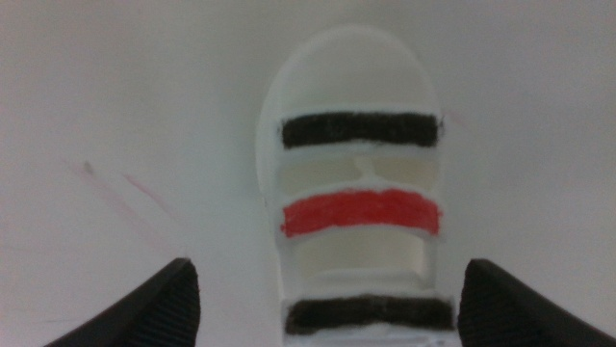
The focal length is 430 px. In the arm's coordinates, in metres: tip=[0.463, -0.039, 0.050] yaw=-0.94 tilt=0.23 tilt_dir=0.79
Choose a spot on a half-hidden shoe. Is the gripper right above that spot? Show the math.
Half-hidden shoe: pixel (351, 183)
Spot straight below the gripper: (332, 281)
Offset right in the picture ≈ 0.006 m
Offset up in the picture ≈ 0.028 m
Picture right, in the arm's axes = (cos(yaw), sin(yaw)) = (cos(-0.94), sin(-0.94)) = (0.590, -0.808)
Picture up, in the arm's axes = (-sin(yaw), cos(yaw)) = (0.808, 0.590)
Move = offset right × picture right + offset up × picture up = 0.006 × (0.590, -0.808) + 0.028 × (0.808, 0.590) = (0.026, 0.012) m
Goal = tip + move = (0.463, -0.039) + (0.026, 0.012) = (0.489, -0.027) m
Length of the move = √(0.026² + 0.012²) = 0.029 m
Lined up (within 0.02 m)? 0.029 ≥ 0.02, so no
